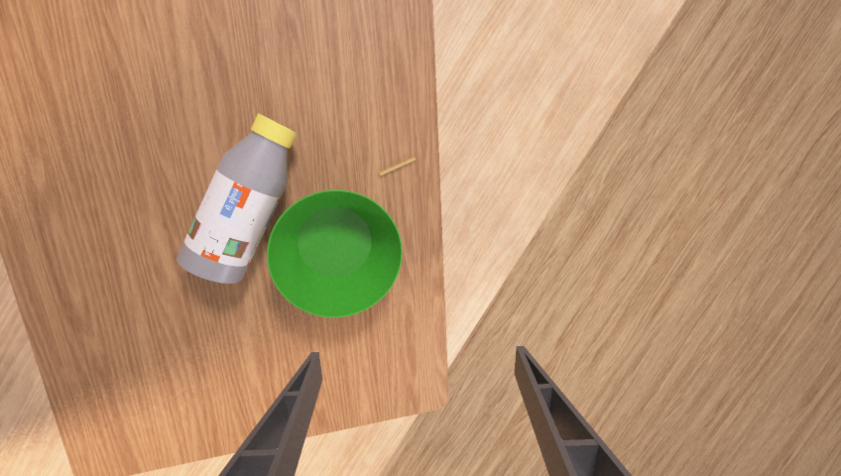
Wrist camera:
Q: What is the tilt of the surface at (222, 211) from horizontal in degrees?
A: around 15°
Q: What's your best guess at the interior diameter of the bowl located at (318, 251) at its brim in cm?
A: around 10.0 cm
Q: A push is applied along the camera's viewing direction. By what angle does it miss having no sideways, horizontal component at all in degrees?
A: around 19°
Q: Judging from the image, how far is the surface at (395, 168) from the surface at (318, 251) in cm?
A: around 9.9 cm
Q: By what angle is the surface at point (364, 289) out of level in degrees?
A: around 66°
